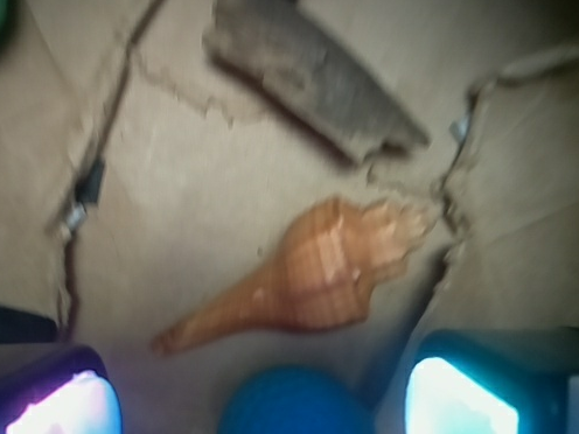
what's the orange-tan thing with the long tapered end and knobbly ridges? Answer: It's a spiral seashell.
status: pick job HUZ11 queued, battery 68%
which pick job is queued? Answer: The queued pick job is HUZ11.
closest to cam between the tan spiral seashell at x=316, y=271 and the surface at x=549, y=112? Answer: The nearer one is the tan spiral seashell at x=316, y=271.
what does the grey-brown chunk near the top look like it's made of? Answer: weathered wood or bark
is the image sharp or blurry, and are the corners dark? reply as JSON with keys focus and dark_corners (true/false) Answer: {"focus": "blurry", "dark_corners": true}
